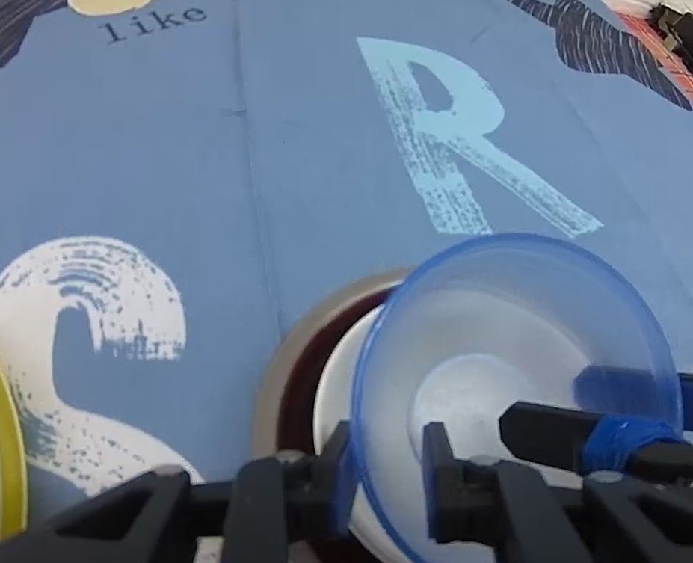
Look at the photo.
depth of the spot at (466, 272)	158 millimetres.
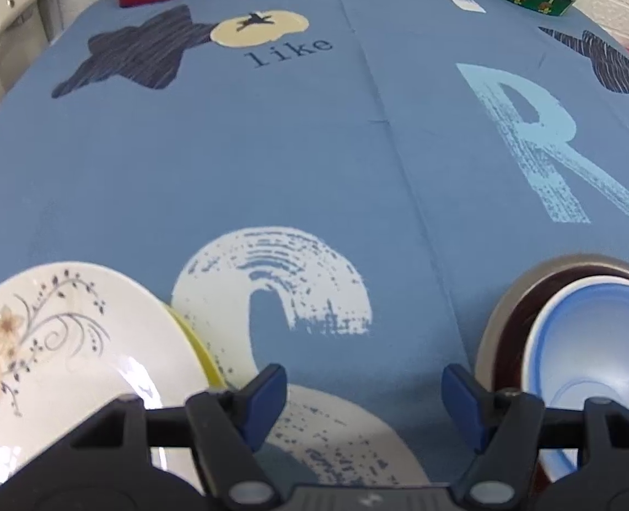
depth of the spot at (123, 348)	162 millimetres.
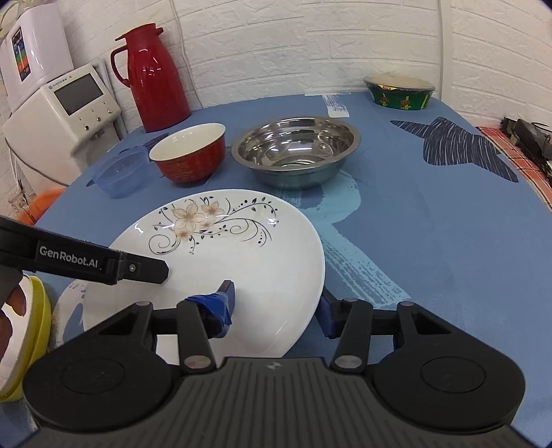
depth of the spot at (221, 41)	517 millimetres.
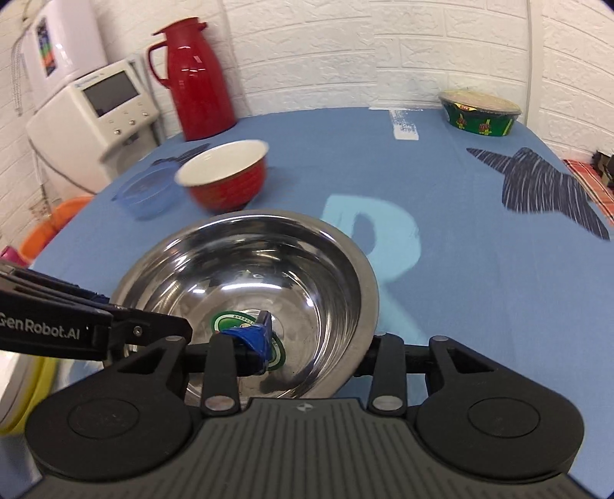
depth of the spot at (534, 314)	154 millimetres.
